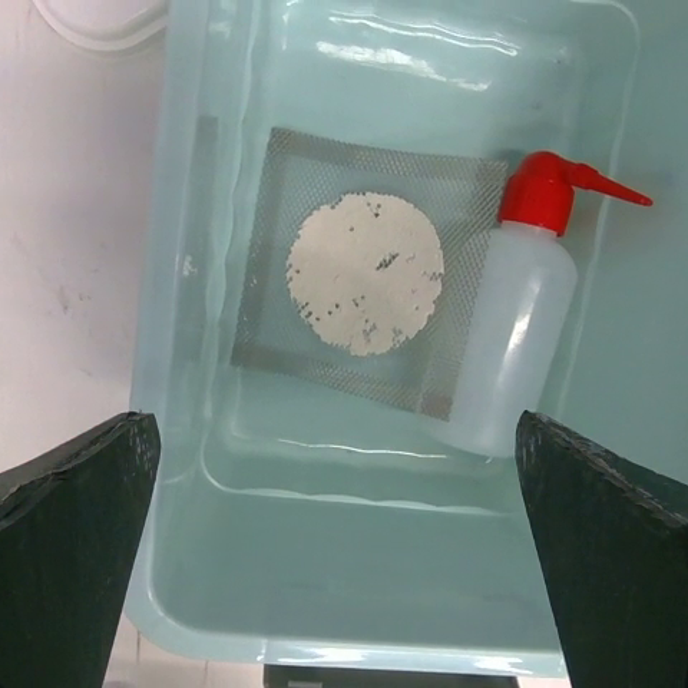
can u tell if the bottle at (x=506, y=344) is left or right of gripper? Right.
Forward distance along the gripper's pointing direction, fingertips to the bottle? 11.4 centimetres.
